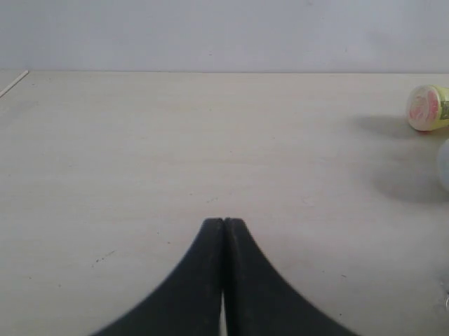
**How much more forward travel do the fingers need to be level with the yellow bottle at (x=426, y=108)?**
341 mm more.

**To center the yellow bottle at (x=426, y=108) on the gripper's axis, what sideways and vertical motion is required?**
Move the gripper 261 mm to the right and 32 mm down.

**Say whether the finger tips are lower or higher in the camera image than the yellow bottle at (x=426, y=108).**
In the camera image, the finger tips appear lower than the yellow bottle at (x=426, y=108).

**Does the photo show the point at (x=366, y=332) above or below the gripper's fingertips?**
The point at (x=366, y=332) appears below the gripper's fingertips in the photo.

